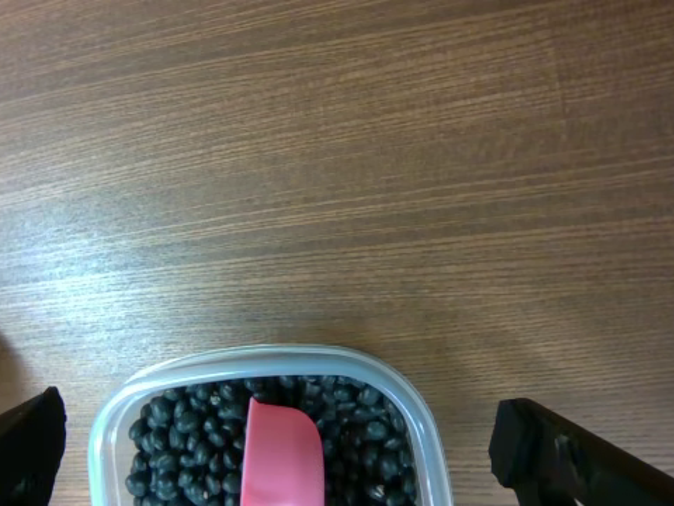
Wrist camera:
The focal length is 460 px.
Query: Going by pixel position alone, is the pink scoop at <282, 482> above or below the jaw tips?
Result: Below.
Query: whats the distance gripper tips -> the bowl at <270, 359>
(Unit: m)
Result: About 0.101 meters.
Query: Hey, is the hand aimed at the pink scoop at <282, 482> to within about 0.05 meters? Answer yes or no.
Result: No.
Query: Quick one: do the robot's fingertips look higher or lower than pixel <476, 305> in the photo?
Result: Lower.
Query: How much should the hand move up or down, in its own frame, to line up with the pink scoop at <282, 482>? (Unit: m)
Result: Down by 0.092 meters.
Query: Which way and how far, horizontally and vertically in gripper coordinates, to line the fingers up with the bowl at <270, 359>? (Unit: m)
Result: Left by 0.007 meters and down by 0.052 meters.
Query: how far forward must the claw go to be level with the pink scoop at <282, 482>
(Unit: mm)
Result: About 58 millimeters.
